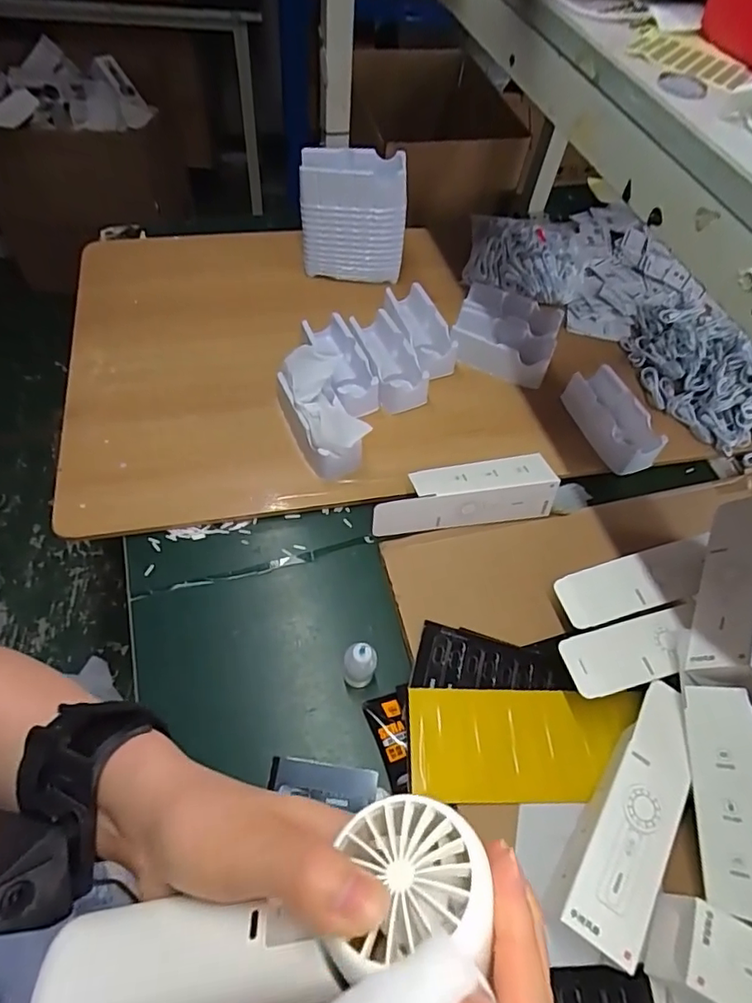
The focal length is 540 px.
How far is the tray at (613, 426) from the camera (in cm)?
82.6
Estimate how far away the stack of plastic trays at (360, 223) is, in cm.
89.4
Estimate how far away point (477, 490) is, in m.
0.682
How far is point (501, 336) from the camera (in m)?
0.882
